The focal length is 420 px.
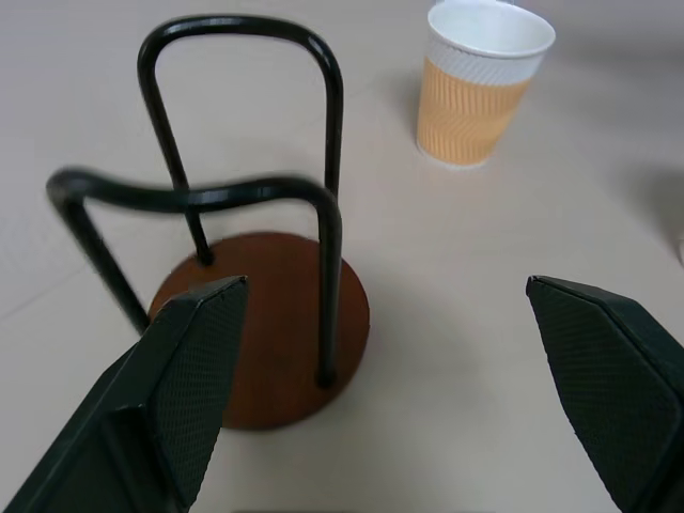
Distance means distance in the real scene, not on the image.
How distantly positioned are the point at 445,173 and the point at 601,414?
0.230 meters

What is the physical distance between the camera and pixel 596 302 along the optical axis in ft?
0.255

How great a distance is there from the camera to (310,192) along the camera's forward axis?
0.309 feet

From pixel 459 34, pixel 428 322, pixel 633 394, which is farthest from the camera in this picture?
pixel 459 34

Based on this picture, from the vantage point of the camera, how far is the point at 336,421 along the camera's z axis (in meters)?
0.181

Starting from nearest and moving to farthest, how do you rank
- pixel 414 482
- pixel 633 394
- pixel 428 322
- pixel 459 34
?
pixel 633 394 → pixel 414 482 → pixel 428 322 → pixel 459 34

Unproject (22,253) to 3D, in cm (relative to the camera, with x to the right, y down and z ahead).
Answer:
(-17.7, -0.2, 23.1)

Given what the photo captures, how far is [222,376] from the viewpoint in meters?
0.084

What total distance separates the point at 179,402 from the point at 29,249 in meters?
0.226

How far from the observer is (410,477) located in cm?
16.3

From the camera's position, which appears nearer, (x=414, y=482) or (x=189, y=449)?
(x=189, y=449)

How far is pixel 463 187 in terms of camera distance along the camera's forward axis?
27.9 cm

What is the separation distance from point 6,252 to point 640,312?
28.7 cm

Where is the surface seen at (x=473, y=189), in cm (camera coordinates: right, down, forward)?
(8.7, -4.5, 27.8)

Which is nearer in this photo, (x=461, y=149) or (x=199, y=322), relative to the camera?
(x=199, y=322)

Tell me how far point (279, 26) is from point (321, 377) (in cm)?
13.4

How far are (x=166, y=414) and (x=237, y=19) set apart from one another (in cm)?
12.0

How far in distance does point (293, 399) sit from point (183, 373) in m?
0.121

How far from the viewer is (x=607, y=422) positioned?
0.073 metres

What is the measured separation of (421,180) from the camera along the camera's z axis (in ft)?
0.927

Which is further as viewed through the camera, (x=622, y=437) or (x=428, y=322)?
(x=428, y=322)

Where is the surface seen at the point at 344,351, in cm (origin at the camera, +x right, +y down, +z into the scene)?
(0.1, 4.3, 19.5)

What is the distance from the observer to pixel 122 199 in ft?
0.266
